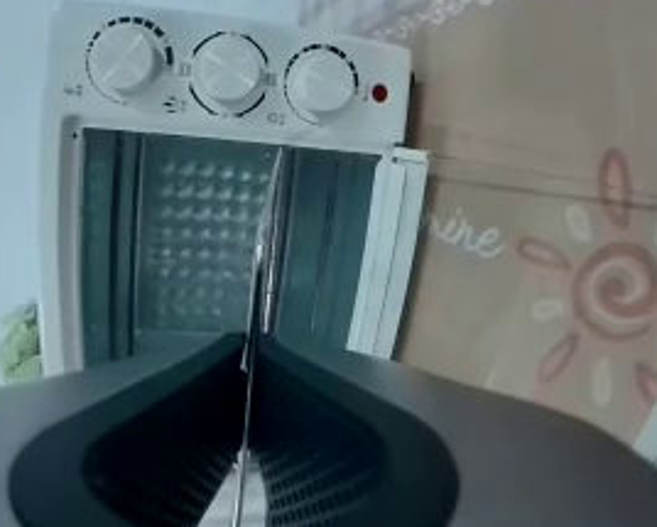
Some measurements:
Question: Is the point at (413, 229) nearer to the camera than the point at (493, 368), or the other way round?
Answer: the point at (493, 368)

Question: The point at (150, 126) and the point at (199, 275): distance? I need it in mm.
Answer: approximately 324 mm

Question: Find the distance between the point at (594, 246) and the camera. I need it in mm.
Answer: approximately 158 mm

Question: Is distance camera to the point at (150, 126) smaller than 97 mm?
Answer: nope

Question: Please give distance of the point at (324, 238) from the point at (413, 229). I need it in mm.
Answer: approximately 149 mm

